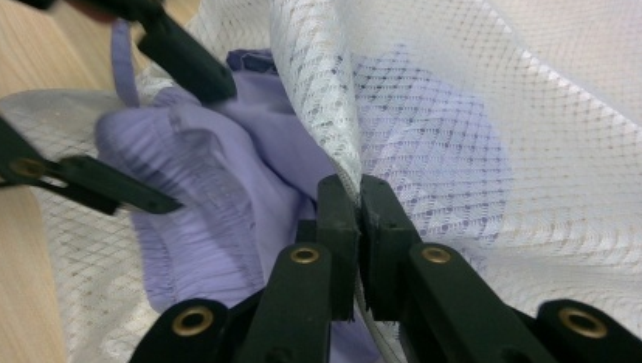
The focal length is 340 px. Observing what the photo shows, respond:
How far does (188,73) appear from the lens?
0.141 meters

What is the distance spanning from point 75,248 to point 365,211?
155 mm

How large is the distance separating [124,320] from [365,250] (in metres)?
0.130

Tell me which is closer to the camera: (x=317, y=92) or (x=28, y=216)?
(x=317, y=92)

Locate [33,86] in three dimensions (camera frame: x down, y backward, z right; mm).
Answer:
(-61, -214, -185)

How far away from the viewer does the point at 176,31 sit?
0.426 ft

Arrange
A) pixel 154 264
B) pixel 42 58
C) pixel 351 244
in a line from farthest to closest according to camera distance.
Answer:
pixel 42 58 > pixel 154 264 > pixel 351 244

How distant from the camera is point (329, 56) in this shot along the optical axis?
98 millimetres

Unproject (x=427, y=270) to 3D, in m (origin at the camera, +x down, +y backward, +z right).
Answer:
(0.017, -0.064, 0.020)

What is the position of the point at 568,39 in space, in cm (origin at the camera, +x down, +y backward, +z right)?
(-10.3, -24.4, 18.0)

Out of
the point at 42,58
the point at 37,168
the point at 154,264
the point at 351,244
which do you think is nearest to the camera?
the point at 351,244

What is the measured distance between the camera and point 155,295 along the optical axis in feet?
0.497

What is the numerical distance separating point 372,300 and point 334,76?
6.1 cm

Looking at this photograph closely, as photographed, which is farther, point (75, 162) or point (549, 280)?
point (549, 280)

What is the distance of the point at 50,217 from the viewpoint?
173mm

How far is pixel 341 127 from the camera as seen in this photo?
0.094 metres

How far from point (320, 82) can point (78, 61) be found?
21.0cm

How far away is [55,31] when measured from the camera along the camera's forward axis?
9.09 inches

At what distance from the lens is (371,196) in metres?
0.089

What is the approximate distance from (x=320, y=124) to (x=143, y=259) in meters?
0.119

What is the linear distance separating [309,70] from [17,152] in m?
0.094

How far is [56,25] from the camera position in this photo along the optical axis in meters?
0.233
